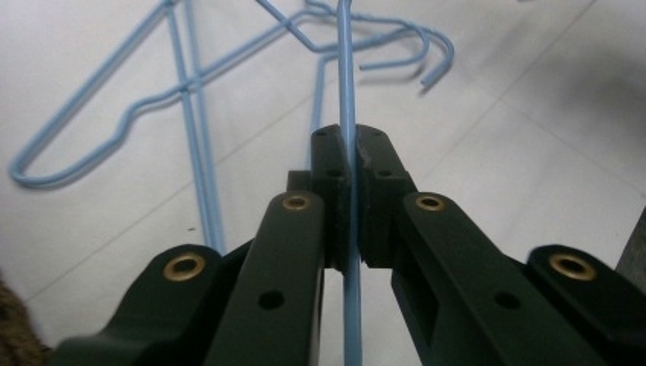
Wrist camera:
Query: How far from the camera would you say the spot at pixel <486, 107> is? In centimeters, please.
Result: 23.1
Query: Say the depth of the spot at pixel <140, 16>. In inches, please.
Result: 9.7
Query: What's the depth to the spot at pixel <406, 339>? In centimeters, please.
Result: 15.7
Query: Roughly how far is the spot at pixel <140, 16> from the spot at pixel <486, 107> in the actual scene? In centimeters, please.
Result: 26.3
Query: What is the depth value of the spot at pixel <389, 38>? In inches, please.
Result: 10.1
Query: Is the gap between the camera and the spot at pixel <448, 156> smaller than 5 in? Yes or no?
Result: no
